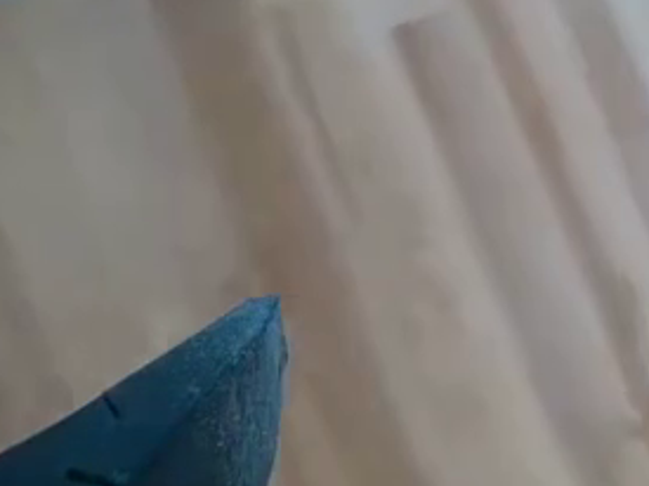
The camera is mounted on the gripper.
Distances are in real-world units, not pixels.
the point at (541, 303) ↔ the point at (475, 376) distance	0.045 metres.
the point at (189, 267) depth value	0.300 metres.
camera-to-point at (140, 284) distance	0.295 metres.
measured depth of the point at (574, 336)	0.337 metres.
straight-line distance the point at (140, 284) to the point at (574, 336)	0.187 metres.
the point at (614, 71) distance from lens	0.354 metres.
